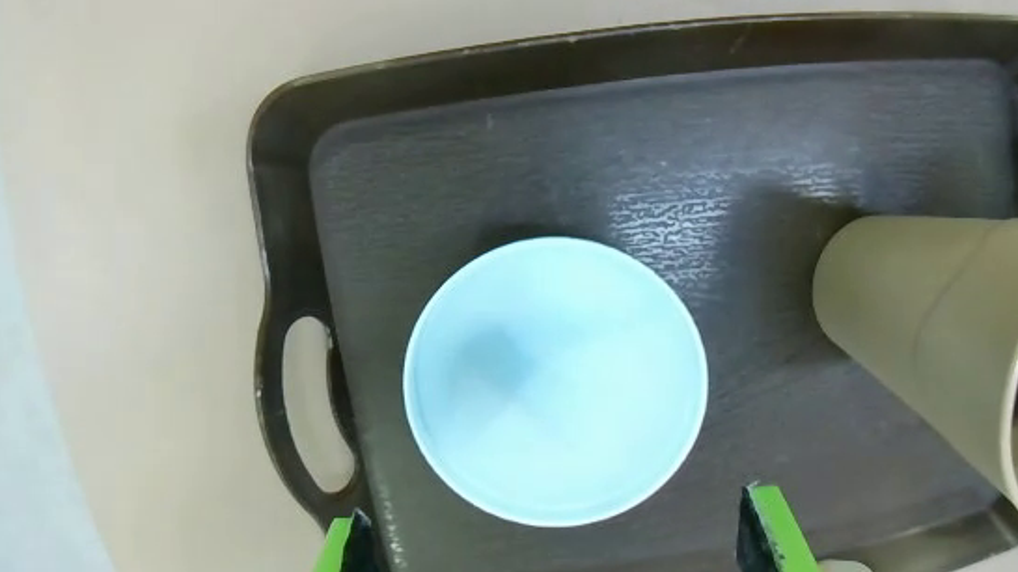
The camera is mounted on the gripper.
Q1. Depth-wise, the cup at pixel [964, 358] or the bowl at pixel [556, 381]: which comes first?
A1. cup

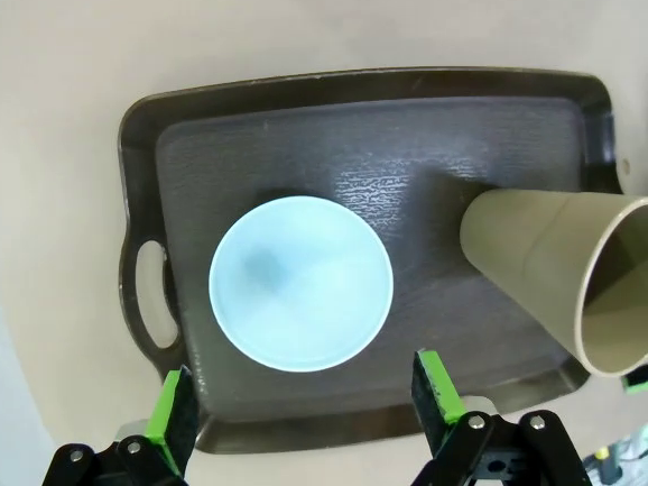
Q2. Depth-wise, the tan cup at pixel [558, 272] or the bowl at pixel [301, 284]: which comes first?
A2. tan cup

